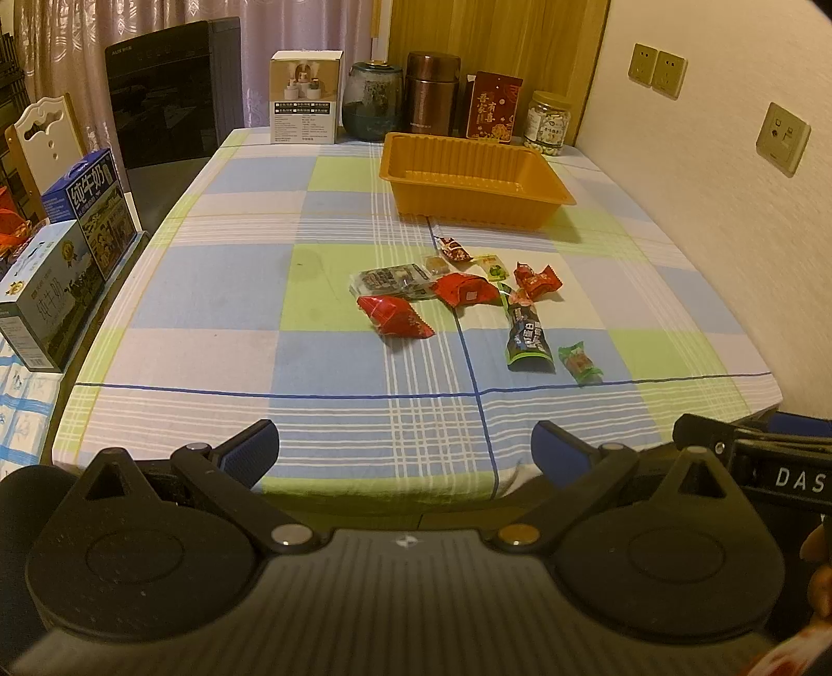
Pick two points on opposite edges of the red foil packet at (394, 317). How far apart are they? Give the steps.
True size ≈ 3.6 cm
Opposite edges: (393, 337), (397, 297)
Size in pixels = √((397 − 393)² + (337 − 297)²) = 40 px
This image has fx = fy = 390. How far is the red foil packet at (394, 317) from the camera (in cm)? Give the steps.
Depth = focal length × true size / size in pixels = 390 × 3.6 / 40 = 35.1 cm
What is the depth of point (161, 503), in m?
0.060
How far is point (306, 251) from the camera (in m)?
0.447
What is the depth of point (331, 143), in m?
0.701
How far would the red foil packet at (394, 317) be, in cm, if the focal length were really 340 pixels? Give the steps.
Depth = focal length × true size / size in pixels = 340 × 3.6 / 40 = 30.6 cm
